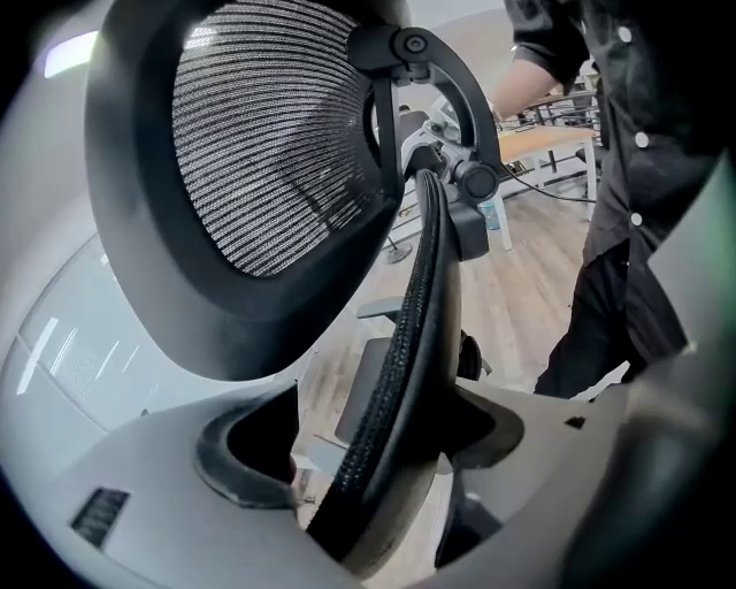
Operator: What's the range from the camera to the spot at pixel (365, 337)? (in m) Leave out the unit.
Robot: 1.54
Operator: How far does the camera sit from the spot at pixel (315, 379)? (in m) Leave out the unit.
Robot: 1.54
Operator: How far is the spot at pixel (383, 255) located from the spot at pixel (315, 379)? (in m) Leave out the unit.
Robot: 1.74
